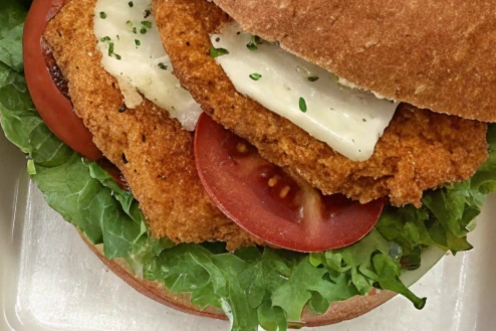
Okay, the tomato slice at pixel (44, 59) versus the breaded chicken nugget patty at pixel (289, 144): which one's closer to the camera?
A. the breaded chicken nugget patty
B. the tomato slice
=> A
